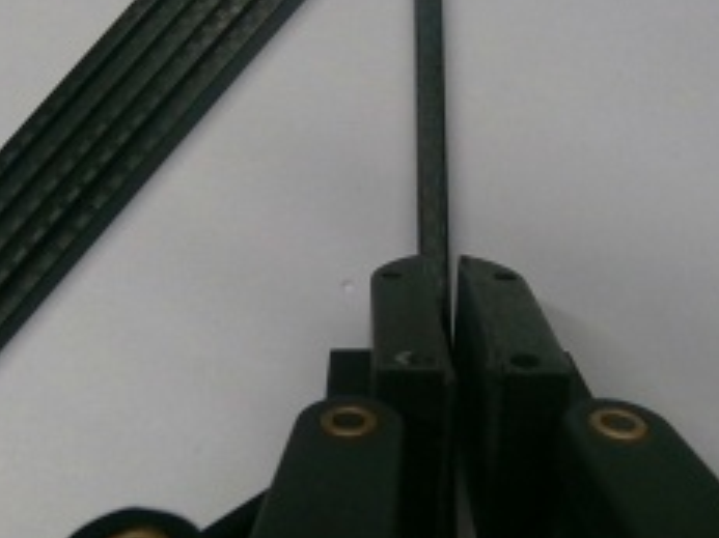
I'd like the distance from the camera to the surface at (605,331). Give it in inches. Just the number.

4.5

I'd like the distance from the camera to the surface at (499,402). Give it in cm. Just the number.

7.4

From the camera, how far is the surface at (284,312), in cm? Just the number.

12.3

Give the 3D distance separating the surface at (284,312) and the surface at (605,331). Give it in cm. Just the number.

5.6

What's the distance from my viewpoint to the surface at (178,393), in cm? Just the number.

12.0

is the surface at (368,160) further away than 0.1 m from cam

yes

